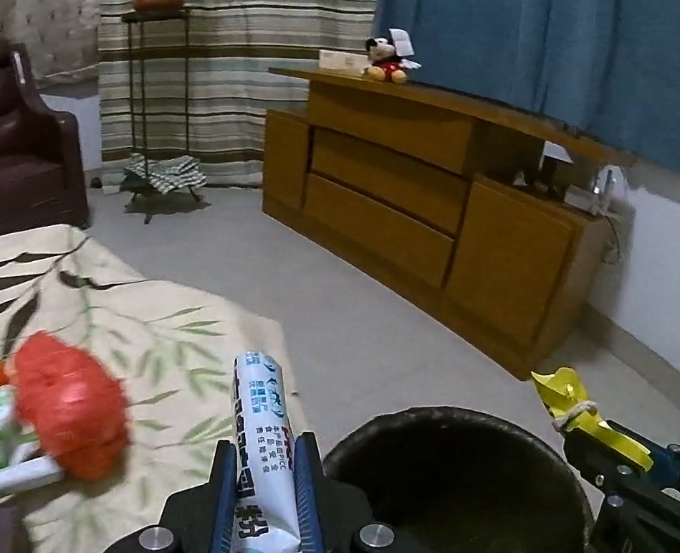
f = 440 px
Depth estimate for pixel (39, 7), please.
Around 61.6 in
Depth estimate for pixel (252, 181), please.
Around 89.5 in
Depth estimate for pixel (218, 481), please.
Around 3.5 in
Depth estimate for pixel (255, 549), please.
Around 3.5 in
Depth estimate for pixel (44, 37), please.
Around 65.5 in
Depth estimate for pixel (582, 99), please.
Around 49.3 in
